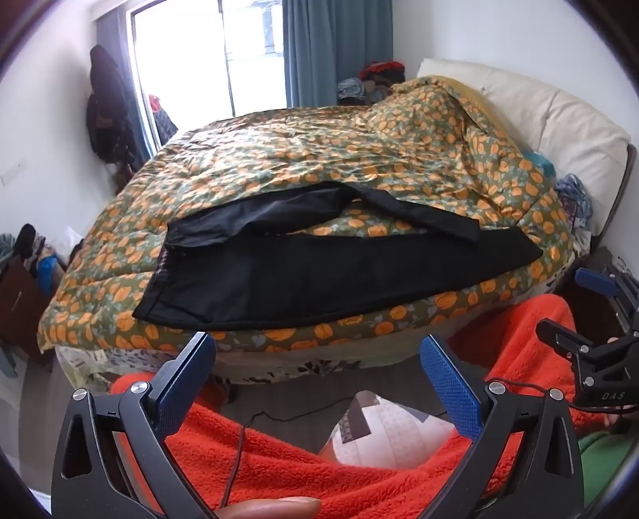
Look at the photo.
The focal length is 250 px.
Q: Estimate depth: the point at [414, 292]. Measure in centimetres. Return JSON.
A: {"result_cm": 41.9}
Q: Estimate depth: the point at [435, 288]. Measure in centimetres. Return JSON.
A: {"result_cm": 42.3}
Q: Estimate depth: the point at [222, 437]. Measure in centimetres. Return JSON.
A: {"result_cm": 21.3}
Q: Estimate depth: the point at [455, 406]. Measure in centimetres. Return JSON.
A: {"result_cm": 7.6}
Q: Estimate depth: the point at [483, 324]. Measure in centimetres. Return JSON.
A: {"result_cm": 49.6}
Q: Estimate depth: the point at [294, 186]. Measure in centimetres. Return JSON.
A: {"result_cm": 73.3}
